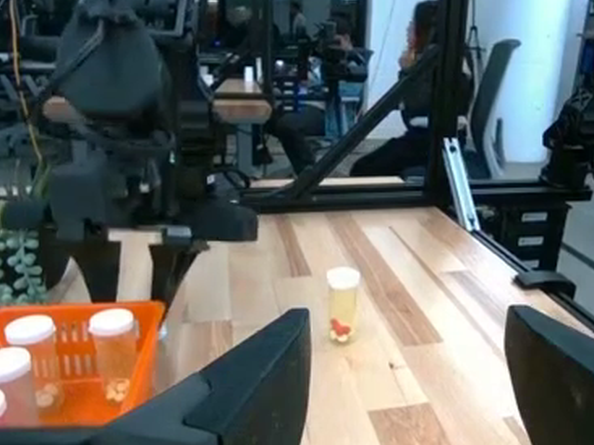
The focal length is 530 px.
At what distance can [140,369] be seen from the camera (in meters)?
0.323

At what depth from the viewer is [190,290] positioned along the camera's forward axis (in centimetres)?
54.1

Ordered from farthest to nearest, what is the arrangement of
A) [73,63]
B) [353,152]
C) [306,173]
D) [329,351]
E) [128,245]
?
[353,152], [306,173], [128,245], [329,351], [73,63]

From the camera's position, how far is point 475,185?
823 millimetres

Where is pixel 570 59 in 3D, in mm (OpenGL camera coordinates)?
(2001, 1203, -3639)

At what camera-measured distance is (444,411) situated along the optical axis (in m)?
0.353

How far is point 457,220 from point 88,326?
0.518 meters

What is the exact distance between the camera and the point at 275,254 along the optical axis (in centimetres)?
62.5

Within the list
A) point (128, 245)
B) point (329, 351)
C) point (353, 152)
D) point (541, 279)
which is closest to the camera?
point (329, 351)

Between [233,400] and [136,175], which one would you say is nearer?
[233,400]

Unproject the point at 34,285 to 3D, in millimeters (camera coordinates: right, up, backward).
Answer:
(-233, -57, -501)

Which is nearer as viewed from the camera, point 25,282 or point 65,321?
point 65,321

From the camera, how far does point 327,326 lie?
0.469m

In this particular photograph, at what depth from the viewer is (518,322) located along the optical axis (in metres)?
0.092

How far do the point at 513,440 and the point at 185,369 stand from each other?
245mm

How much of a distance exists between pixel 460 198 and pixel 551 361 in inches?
26.38

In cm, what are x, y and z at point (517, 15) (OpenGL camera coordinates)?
(154.7, 146.0, -355.1)

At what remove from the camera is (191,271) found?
0.584 metres

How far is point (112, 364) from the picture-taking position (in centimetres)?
36.4

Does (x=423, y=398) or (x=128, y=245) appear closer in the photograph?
(x=423, y=398)

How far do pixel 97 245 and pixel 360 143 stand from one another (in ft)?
1.393

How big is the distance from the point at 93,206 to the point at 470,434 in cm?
29.0

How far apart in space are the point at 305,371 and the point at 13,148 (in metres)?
4.420
